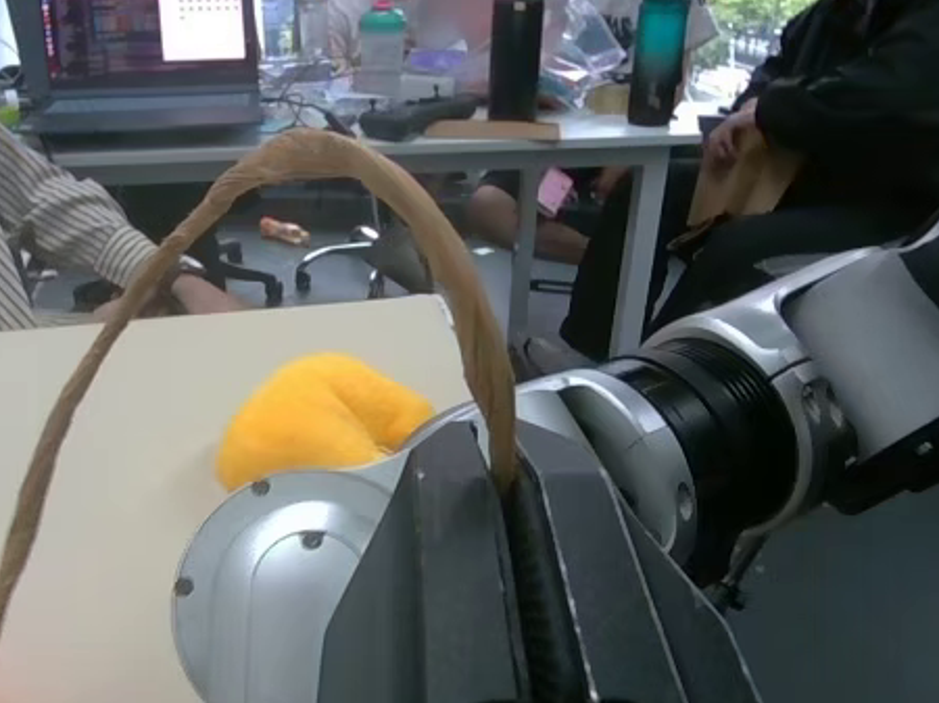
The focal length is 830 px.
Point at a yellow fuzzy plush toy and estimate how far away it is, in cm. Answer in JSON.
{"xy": [326, 411], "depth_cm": 40.7}
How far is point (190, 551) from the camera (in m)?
0.173
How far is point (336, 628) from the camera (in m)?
0.067
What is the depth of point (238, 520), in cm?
17.3
